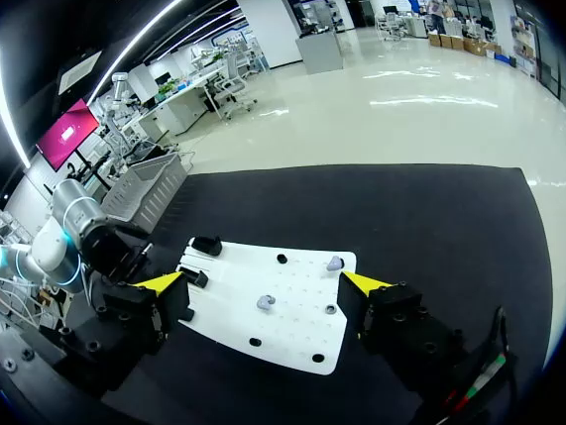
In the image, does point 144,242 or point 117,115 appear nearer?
point 144,242

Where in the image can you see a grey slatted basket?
[148,184]

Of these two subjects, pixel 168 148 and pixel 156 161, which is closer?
pixel 156 161

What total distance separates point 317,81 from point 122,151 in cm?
322.7

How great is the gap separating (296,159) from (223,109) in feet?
7.514

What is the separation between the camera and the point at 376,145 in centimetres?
151.9

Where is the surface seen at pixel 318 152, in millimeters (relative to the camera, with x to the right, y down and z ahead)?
(306, -509, 1711)

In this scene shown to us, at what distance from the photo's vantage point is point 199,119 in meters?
3.681

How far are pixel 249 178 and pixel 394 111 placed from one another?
1999mm

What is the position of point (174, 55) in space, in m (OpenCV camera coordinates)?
(-3.284, -4.857, 4.498)

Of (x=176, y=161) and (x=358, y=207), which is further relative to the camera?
(x=176, y=161)

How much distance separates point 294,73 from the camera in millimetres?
3591

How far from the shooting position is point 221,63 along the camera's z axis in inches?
153.70

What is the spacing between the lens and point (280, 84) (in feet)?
10.933

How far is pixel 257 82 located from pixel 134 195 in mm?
4393

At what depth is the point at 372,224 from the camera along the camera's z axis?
285mm

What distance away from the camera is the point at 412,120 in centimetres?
155.8

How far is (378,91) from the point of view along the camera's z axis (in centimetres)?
208.9
